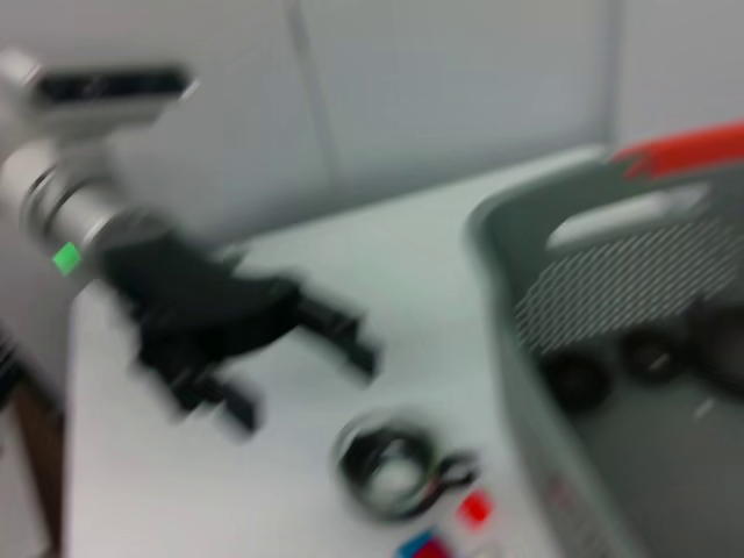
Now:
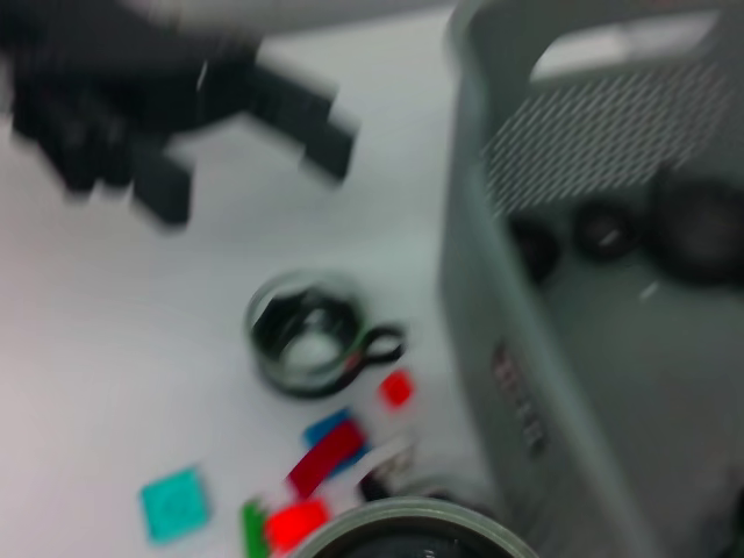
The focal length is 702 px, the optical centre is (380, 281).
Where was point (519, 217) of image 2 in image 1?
[565, 352]
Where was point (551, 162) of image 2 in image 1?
[588, 305]
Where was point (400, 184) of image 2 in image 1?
[456, 330]
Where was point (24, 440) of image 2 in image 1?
out of view
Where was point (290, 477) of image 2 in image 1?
out of view
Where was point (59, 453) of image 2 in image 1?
out of view
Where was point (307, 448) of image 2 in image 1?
out of view
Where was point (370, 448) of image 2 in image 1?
out of view
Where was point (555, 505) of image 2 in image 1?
out of view
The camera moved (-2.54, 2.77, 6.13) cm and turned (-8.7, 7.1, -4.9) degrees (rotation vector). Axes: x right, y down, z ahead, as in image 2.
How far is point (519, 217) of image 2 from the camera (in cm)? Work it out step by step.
In image 1: (565, 352)
Lens distortion: small
With the camera's turn undone = (565, 352) rotated by (8.7, -7.1, 4.9) degrees = (472, 256)
Disparity in x = 472 - 519 = -47 px
Pixels from centre = 472 - 380 = 92 px
Depth = (focal length * move right - pixels from centre * move ahead) / disparity = (702 * (-2.54) - 92 * 6.13) / (-47) = (-1783.08 - 563.96) / (-47) = -2347.04 / (-47) = 49.9 cm
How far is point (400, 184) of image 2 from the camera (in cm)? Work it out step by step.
In image 1: (456, 330)
Lens distortion: small
With the camera's turn undone = (456, 330) rotated by (8.7, -7.1, 4.9) degrees = (369, 226)
Disparity in y = 226 - 184 = 42 px
Pixels from centre = 226 - 281 = -55 px
Depth = (focal length * move down - pixels from centre * move ahead) / disparity = (702 * 2.77 - (-55) * 6.13) / 42 = (1944.54 - (-337.15)) / 42 = 2281.69 / 42 = 54.3 cm
